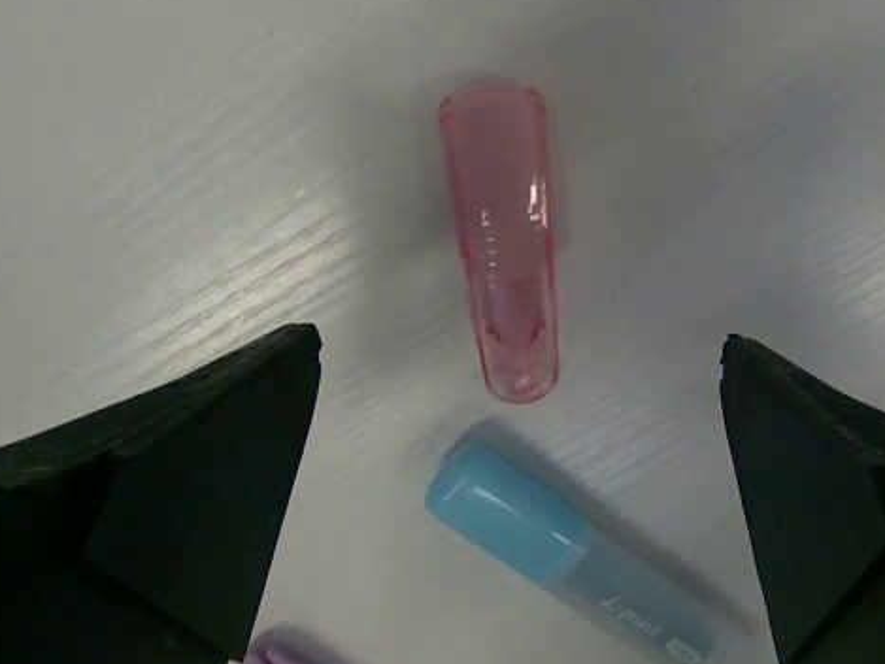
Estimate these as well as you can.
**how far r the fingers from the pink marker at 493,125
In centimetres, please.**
6.1

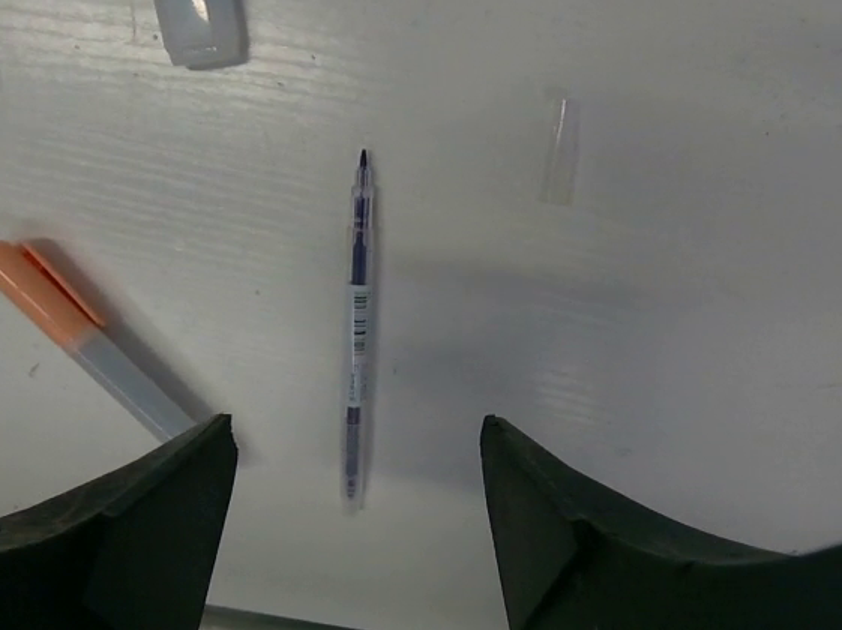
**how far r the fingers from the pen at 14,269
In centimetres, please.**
14.0

